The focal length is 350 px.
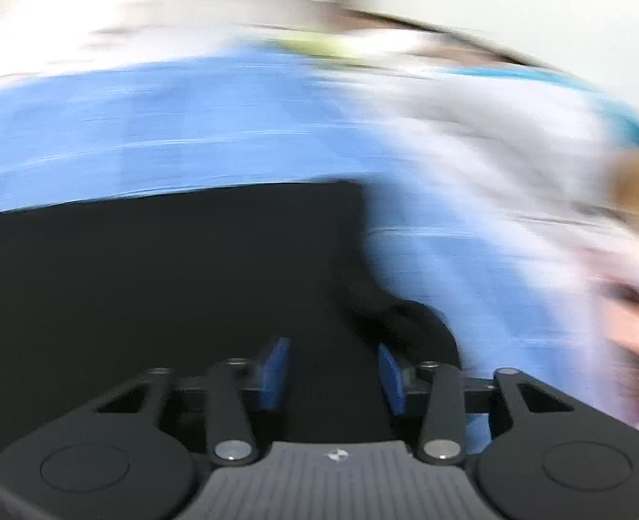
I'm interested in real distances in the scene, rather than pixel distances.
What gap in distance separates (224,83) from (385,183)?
1.119 feet

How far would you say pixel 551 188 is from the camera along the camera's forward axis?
1.083 ft

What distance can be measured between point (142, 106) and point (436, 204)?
1.324 feet

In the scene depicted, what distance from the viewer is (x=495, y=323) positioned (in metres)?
0.190

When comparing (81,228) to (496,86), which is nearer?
(81,228)

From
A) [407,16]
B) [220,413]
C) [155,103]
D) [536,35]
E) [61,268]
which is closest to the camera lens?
[220,413]

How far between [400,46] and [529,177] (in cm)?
62.3

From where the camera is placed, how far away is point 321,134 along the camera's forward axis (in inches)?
14.78

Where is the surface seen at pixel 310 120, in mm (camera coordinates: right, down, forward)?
(-12, -166, 405)

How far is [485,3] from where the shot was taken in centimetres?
61.1

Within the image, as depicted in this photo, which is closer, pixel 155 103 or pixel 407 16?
pixel 155 103

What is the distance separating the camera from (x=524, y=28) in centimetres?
53.3

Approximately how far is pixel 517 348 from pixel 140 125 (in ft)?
1.456

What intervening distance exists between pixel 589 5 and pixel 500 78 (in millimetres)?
330

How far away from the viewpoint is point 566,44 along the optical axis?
45.5 cm

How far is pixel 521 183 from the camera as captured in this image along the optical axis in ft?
1.139

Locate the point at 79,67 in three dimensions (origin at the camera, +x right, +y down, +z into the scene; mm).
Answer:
(-634, -496, 672)

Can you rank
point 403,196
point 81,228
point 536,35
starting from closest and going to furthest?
1. point 81,228
2. point 403,196
3. point 536,35

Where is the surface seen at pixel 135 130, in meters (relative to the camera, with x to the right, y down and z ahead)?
(-0.221, -0.153, 0.364)

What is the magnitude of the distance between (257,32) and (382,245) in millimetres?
1318

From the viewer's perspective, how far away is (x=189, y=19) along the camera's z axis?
1238mm

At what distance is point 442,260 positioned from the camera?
225mm
